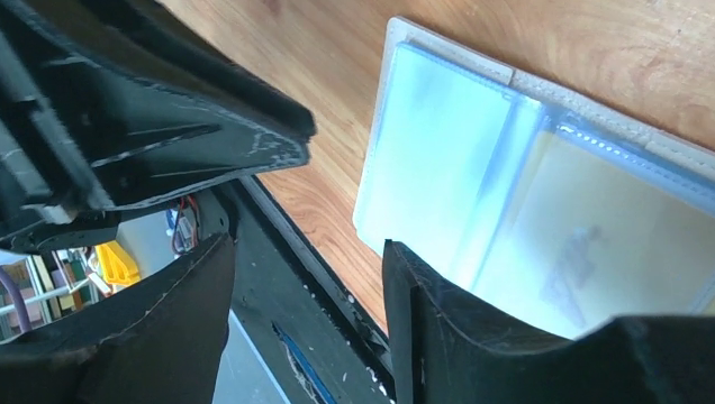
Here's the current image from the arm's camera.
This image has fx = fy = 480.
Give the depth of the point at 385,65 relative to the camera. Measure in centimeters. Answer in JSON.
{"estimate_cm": 19.9}

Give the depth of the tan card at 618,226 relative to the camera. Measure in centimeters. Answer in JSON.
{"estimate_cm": 13.9}

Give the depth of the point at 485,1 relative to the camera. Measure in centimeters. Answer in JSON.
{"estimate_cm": 15.8}

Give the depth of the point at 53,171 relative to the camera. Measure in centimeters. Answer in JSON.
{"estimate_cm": 17.0}

